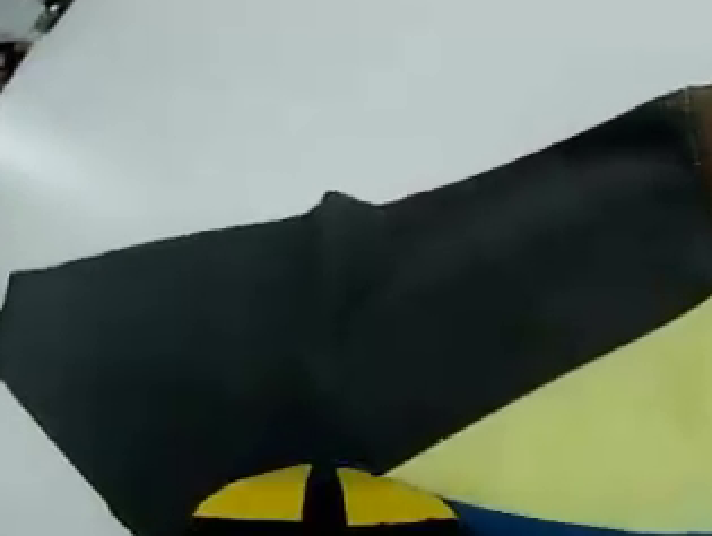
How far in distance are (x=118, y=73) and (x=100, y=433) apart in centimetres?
34.5

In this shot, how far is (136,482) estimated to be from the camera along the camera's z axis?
16.6cm

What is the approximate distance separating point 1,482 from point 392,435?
0.935 feet

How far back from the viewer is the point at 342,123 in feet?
0.615

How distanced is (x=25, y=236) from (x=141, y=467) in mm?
299

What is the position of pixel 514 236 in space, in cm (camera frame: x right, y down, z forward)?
(4.4, -0.9, 12.7)

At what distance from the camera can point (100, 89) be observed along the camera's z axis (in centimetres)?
39.7

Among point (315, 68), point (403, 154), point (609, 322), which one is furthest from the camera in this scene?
point (315, 68)

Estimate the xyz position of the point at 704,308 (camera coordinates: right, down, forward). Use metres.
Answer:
(0.084, 0.010, 0.093)

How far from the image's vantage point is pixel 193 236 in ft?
0.683

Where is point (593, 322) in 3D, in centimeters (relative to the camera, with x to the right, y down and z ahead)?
(5.9, 1.3, 10.8)

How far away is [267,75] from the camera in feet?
0.762

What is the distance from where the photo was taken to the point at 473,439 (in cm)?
11.2

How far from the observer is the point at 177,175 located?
0.239 metres

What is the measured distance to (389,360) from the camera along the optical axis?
0.433ft

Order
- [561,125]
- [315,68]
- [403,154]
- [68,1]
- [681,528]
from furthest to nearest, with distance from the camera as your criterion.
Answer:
[68,1] > [315,68] > [403,154] > [561,125] > [681,528]

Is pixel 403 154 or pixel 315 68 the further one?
pixel 315 68

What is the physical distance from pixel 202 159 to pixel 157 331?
3.61 inches

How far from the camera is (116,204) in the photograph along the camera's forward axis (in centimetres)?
26.8

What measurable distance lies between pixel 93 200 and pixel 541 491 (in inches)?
12.26

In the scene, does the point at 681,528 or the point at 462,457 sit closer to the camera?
the point at 681,528

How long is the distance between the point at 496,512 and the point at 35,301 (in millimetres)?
320

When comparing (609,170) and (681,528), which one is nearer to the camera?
(681,528)
